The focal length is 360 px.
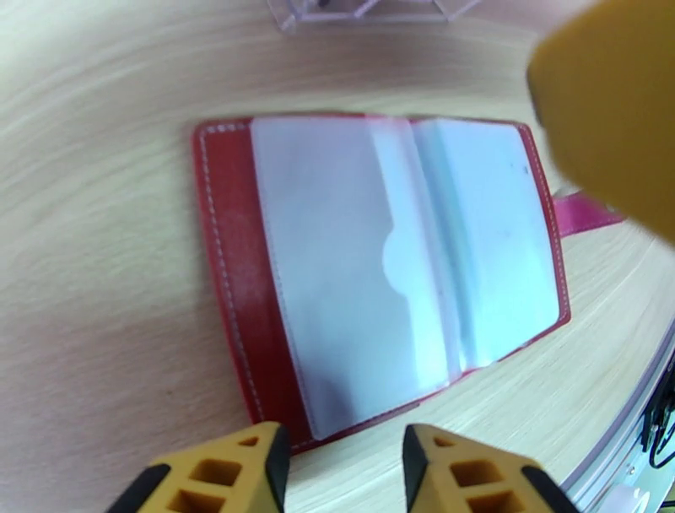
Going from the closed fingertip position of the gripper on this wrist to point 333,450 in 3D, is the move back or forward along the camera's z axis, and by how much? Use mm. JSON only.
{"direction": "forward", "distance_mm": 24}

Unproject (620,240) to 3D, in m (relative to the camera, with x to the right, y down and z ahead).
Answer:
(0.205, -0.016, 0.194)

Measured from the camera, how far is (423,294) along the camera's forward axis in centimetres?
11.7

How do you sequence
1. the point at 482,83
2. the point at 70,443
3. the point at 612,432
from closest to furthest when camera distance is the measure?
the point at 70,443 < the point at 482,83 < the point at 612,432

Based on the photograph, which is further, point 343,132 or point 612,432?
point 612,432

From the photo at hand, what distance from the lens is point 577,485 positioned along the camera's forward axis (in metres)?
0.175

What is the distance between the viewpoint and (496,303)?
0.429ft

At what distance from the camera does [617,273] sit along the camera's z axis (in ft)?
0.621

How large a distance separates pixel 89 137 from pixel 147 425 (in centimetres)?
9.8

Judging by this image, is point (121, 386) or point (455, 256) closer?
point (121, 386)

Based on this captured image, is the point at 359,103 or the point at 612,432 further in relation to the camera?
the point at 612,432

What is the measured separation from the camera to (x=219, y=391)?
0.103m

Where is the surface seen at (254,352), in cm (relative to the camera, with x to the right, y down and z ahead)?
(-2.4, 2.5, 9.6)

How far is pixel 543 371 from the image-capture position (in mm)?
153

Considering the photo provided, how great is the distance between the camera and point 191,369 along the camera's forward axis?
100 mm

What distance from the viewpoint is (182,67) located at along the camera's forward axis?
10.2 centimetres

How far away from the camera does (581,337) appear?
0.550 feet

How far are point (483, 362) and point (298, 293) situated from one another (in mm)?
80

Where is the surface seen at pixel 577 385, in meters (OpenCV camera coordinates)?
(0.143, 0.073, 0.165)

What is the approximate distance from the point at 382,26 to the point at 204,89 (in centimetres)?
8.5

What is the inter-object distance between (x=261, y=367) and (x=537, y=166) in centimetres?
15.2

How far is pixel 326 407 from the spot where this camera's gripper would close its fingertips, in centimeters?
1.4

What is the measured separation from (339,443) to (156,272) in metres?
0.085

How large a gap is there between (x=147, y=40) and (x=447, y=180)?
0.128m

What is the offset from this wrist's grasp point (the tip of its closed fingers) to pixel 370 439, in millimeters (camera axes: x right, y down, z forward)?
(9, 16, 29)

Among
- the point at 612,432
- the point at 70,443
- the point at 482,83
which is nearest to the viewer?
the point at 70,443

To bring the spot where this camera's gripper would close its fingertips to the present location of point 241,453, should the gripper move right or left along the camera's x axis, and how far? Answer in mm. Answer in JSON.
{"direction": "left", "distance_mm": 25}
